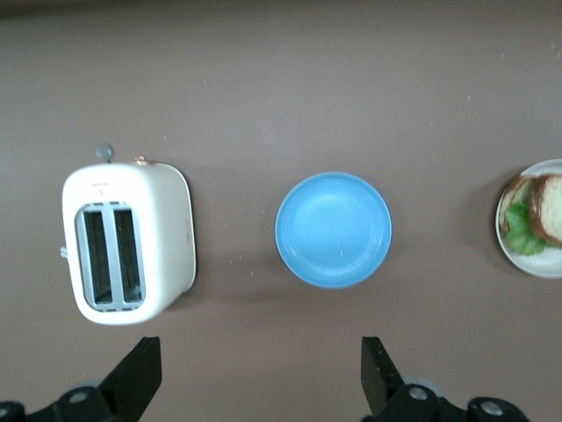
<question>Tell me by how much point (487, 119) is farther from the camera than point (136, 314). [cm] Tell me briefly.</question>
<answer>By about 11.6 cm.</answer>
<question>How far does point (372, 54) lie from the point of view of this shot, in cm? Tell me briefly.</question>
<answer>Depth: 57.4 cm.</answer>
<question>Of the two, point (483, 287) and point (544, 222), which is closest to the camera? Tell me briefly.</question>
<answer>Point (544, 222) is nearer the lens.</answer>
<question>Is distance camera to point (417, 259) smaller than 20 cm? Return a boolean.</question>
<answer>false</answer>
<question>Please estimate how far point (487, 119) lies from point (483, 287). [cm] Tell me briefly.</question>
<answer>Around 29.7 cm.</answer>
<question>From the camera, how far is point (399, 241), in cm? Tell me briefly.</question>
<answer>60.5 cm.</answer>
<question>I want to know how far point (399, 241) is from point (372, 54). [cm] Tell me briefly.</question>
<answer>Roughly 32.6 cm in a straight line.</answer>
